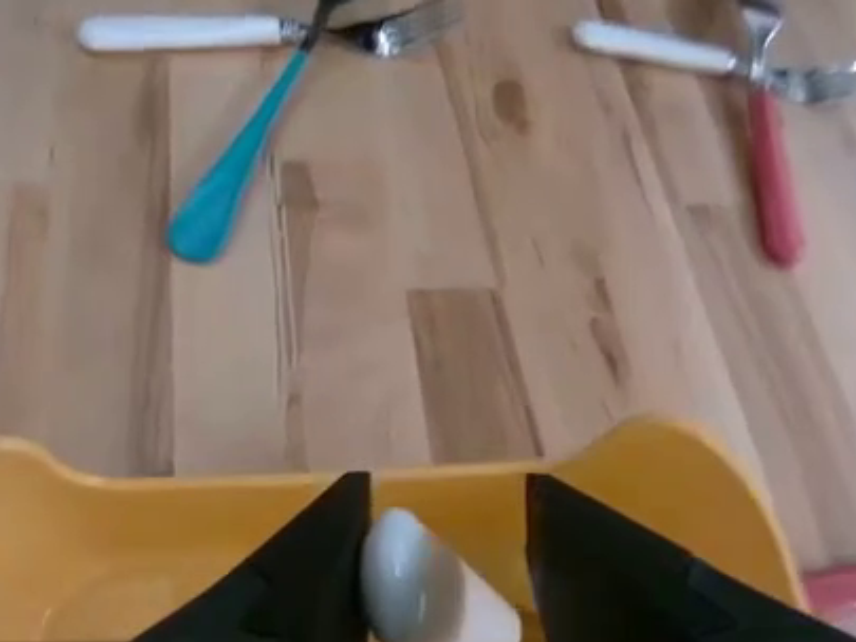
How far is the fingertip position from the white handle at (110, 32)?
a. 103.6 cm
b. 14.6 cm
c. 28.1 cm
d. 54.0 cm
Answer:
c
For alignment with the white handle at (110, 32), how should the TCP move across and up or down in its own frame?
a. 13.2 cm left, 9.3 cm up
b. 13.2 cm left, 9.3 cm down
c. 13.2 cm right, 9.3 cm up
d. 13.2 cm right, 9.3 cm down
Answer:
a
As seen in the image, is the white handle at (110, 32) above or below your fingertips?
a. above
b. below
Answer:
a
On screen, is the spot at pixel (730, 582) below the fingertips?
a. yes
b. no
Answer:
a
